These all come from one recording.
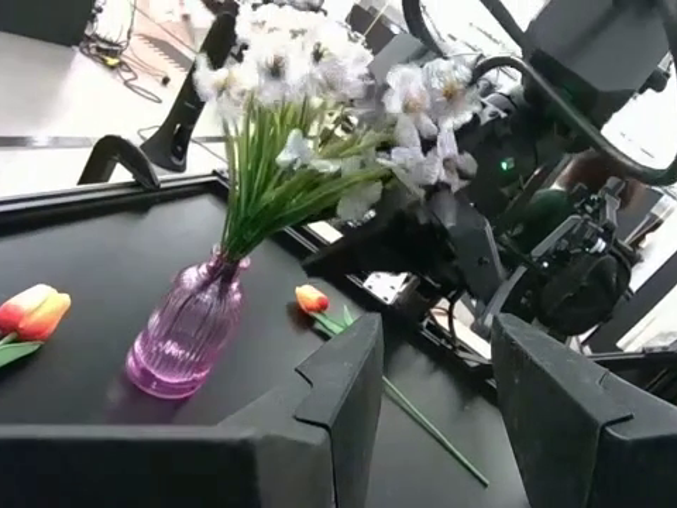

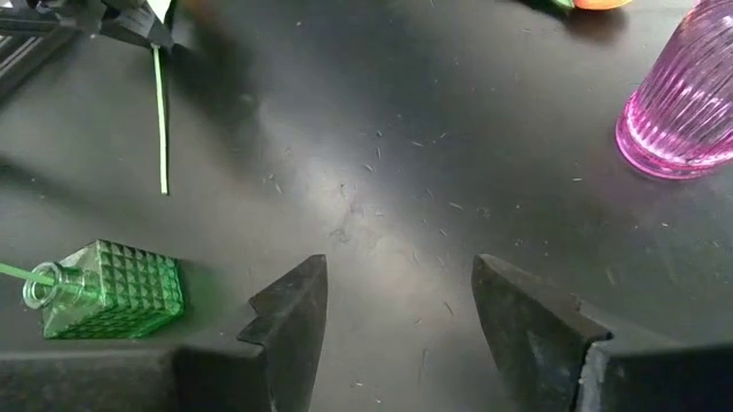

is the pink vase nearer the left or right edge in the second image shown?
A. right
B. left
A

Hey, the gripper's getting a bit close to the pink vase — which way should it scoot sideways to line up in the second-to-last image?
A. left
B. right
A

